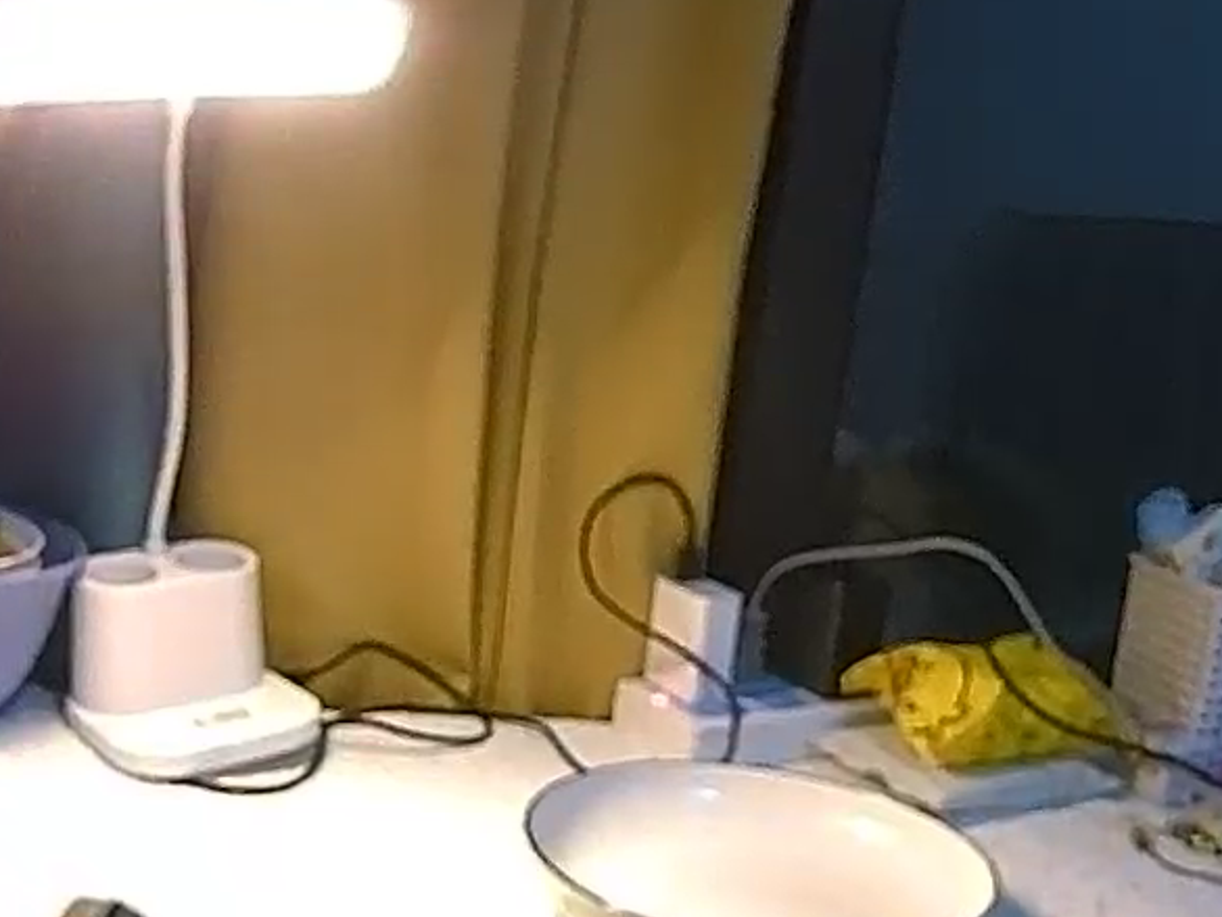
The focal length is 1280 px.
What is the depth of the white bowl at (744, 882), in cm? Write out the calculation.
Actual span: about 16.6 cm
Opposite edges: (540, 857), (989, 910)
Span in pixels = sqrt((989 - 540)^2 + (910 - 857)^2) = 452 px
Distance = focal length * actual span / span in pixels = 1280 * 16.6 / 452 = 47.0 cm
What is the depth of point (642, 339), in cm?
61.3
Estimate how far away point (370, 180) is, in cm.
53.8
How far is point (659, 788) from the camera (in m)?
0.53
